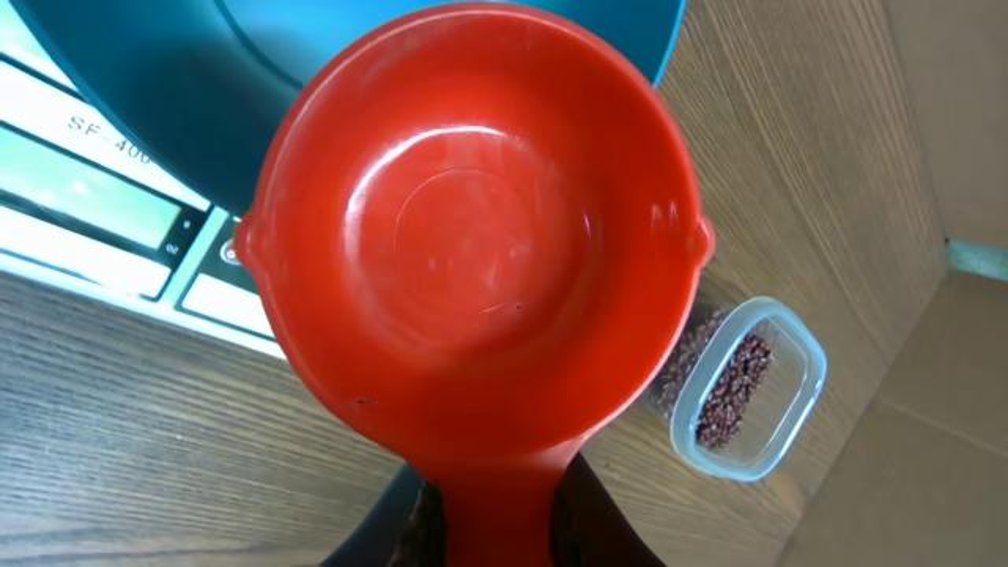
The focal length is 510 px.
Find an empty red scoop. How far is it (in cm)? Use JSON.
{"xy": [471, 237], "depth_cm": 10.0}
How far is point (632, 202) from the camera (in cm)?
9.1
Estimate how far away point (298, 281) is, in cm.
8.2
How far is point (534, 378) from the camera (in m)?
0.094
